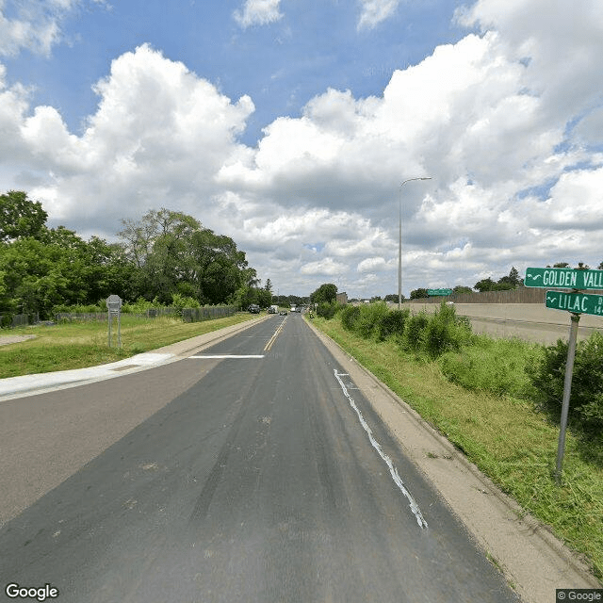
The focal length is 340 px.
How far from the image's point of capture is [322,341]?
24125 millimetres

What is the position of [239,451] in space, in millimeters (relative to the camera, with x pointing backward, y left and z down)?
(-5520, 1006, 2450)

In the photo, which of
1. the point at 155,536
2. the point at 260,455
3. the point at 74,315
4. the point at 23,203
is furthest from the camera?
the point at 23,203

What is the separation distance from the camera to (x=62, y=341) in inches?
867

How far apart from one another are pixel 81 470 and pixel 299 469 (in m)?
3.11

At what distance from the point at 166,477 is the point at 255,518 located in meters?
1.65

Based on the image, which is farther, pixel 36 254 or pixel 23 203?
pixel 23 203

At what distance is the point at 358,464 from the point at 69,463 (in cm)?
435

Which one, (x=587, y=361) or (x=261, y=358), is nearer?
(x=587, y=361)

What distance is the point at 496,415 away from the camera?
23.7 ft

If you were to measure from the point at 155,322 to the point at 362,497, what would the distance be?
3816 cm

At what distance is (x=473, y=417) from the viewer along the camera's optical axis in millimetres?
7008

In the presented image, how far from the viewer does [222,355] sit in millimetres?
16406

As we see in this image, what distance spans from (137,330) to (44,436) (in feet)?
86.1

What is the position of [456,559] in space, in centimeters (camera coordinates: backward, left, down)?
(-319, -146, 243)

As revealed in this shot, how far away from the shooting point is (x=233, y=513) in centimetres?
383

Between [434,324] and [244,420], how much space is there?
9.78 meters

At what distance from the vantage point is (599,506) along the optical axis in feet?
12.9

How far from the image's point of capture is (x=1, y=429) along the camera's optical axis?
6.45m

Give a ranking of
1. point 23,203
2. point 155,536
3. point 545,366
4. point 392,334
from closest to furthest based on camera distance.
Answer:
1. point 155,536
2. point 545,366
3. point 392,334
4. point 23,203

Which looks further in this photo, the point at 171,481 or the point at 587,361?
the point at 587,361

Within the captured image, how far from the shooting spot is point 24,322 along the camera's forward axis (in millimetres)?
38156

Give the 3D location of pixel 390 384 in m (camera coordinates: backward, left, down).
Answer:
(-10.23, -2.69, 2.52)
